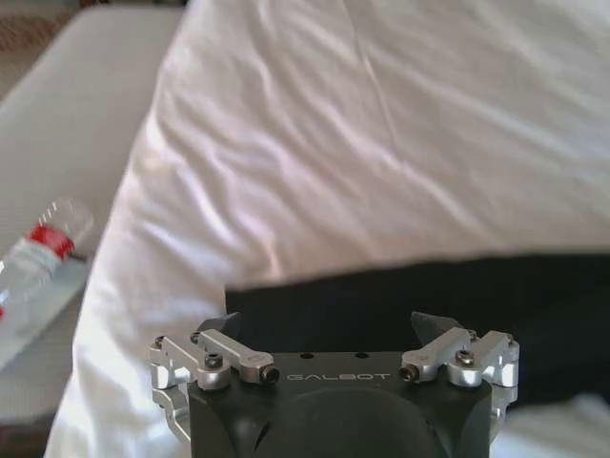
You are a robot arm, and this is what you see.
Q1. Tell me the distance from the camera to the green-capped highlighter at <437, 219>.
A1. I'd need a view that shows the green-capped highlighter, and this one doesn't.

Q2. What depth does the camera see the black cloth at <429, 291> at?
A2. Around 39.0 cm.

